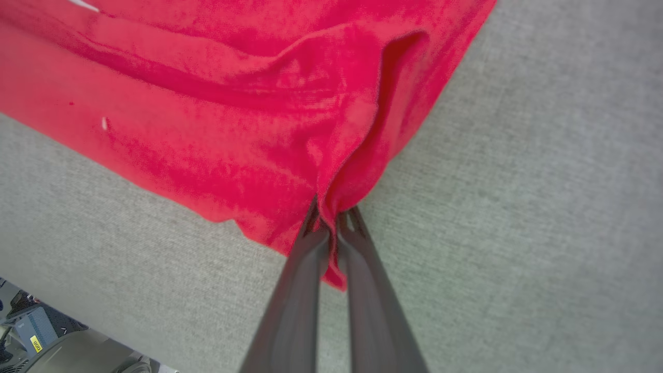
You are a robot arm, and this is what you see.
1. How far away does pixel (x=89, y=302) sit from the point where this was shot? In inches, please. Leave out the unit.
5.1
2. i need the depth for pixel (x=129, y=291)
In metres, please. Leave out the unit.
0.124
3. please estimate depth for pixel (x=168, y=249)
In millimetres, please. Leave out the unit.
114
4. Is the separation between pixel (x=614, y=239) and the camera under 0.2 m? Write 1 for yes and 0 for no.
1
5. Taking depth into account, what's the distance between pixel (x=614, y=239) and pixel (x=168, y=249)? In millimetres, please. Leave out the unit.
183
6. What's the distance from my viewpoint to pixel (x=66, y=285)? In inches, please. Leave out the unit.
5.1
